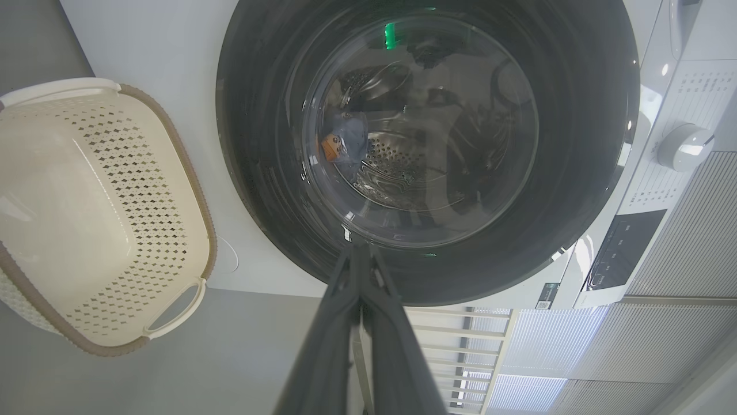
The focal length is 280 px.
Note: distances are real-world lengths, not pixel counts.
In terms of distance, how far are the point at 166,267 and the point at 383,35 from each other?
464 mm

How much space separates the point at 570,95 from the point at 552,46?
2.06 inches

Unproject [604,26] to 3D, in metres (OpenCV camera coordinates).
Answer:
(0.209, -0.154, 0.234)

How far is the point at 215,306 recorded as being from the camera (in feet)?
2.080

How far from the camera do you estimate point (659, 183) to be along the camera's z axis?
0.318 metres

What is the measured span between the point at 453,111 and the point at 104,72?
487 mm

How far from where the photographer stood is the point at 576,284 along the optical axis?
419 mm

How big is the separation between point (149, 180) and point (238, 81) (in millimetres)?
234

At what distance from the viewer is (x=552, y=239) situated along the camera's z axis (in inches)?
13.48

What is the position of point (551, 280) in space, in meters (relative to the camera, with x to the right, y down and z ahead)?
(0.282, 0.123, 0.424)

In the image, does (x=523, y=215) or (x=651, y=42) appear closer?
(x=651, y=42)

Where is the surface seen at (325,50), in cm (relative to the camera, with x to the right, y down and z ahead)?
(-4.7, -17.0, 31.4)

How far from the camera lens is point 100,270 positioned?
406 millimetres

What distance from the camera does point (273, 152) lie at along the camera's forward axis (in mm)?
357

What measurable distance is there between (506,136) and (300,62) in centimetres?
26.5

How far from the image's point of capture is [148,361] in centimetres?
46.6

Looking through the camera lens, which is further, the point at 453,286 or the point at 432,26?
the point at 453,286

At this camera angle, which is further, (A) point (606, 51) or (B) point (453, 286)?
(B) point (453, 286)

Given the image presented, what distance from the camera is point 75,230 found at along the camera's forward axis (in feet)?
1.238

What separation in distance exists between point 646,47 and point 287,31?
1.160 ft

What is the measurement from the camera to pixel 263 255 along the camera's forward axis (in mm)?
509
